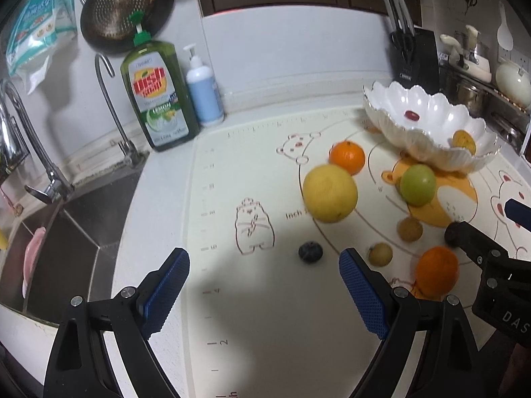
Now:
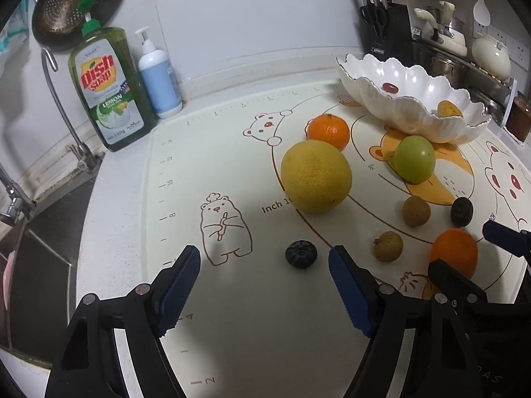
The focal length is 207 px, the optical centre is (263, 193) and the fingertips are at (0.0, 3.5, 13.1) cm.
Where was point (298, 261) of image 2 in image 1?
[308, 257]
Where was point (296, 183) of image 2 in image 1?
[312, 198]
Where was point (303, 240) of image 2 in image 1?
[313, 242]
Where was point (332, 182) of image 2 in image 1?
[340, 200]
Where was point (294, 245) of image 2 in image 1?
[306, 244]
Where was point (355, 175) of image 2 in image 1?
[362, 196]
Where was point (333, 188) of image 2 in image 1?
[340, 205]
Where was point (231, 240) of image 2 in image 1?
[258, 236]
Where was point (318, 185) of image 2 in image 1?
[329, 202]
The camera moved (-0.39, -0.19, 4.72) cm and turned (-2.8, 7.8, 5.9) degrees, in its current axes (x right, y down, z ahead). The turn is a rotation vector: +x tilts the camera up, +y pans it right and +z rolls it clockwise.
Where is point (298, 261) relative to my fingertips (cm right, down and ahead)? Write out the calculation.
Same point in image 1: (308, 257)
Lens distortion: small
Without the rotation = (308, 257) rotated by (2.8, -7.8, -5.9) degrees = (284, 241)
Disparity in y = 241 - 261 = -20 px
Pixels from centre = 241 - 193 = 48 px
Depth = (focal length · move down - pixels from centre · move ahead) / disparity = (207 · (-0.19) - 48 · 4.72) / (-20) = (-39.33 - 226.56) / (-20) = -265.89 / (-20) = 13.3 cm
Right of the camera ≈ 2.4 cm
Down from the camera ≈ 4.6 cm
From the fingertips = (right, down, depth) - fingertips = (2.4, 4.6, 13.3) - (0.0, 3.5, 13.1) = (2.4, 1.1, 0.2) cm
Between the fingers? maybe
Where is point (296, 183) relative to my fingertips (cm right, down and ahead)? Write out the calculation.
Same point in image 1: (312, 198)
Lens distortion: small
Without the rotation = (312, 198) rotated by (2.8, -7.8, -5.9) degrees = (283, 184)
Disparity in x = 283 - 296 = -13 px
Pixels from centre = 283 - 263 = 20 px
Depth = (focal length · move right - pixels from centre · move ahead) / disparity = (207 · (-0.39) - 20 · 4.72) / (-13) = (-80.73 - 94.4) / (-13) = -175.13 / (-13) = 13.5 cm
Right of the camera = (x - centre x) · depth / focal length = (296 - 263) · 13.5 / 207 = 2.2 cm
Down from the camera = (y - centre y) · depth / focal length = (183 - 193) · 13.5 / 207 = -0.7 cm
From the fingertips = (right, down, depth) - fingertips = (2.2, -0.7, 13.5) - (0.0, 3.5, 13.1) = (2.2, -4.2, 0.4) cm
Between the fingers? no
